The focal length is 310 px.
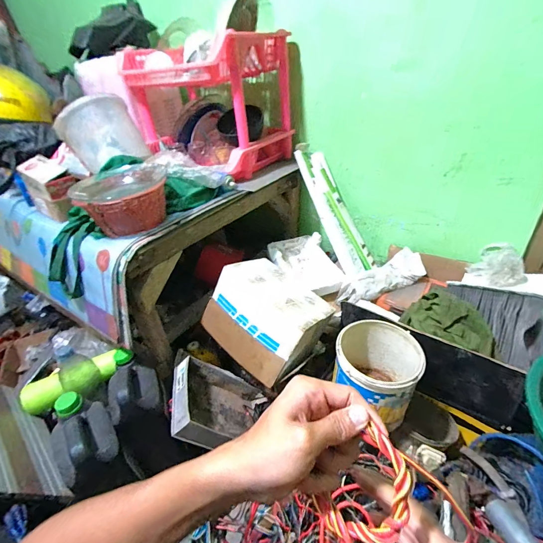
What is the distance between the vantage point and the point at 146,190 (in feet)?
2.115

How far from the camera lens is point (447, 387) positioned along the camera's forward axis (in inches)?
30.50

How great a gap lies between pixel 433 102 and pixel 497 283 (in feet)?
1.674

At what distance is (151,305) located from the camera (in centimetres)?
73.5

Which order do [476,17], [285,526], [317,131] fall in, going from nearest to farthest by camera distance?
[285,526] < [476,17] < [317,131]

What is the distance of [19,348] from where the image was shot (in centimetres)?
119.2

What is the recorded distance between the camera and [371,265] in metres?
1.016

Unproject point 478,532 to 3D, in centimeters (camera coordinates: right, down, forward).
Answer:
(37.8, 47.6, 55.7)

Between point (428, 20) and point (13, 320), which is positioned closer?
point (428, 20)

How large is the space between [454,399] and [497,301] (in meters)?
0.264

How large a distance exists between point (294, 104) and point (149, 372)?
89.2cm

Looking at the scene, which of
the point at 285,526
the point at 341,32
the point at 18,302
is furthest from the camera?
the point at 18,302

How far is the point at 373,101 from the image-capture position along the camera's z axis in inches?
34.72

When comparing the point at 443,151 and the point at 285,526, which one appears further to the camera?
the point at 443,151

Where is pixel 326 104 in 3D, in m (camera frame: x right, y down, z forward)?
(0.169, -0.513, 0.937)

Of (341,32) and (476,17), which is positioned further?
(341,32)

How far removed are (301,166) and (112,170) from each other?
546 millimetres

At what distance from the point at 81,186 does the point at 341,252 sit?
758 millimetres

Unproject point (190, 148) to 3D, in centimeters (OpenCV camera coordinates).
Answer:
(-26.7, -40.2, 99.9)

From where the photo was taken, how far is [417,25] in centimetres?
76.7

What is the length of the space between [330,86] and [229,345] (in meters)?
0.803

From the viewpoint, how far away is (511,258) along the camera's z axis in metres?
0.765

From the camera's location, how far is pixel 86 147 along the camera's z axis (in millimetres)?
852
